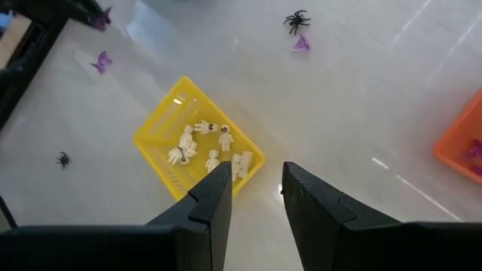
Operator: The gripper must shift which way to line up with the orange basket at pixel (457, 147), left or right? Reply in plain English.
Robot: Easy: right.
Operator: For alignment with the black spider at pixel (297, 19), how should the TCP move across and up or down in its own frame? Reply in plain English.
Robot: Go 6.4cm to the right and 8.5cm up.
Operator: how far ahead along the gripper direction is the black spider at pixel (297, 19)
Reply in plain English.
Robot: Close to 25.9cm.
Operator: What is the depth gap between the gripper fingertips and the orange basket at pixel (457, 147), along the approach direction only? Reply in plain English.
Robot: Still 12.4cm.
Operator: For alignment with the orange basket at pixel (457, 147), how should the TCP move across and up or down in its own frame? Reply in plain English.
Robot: Move 20.4cm to the right and 4.1cm down.
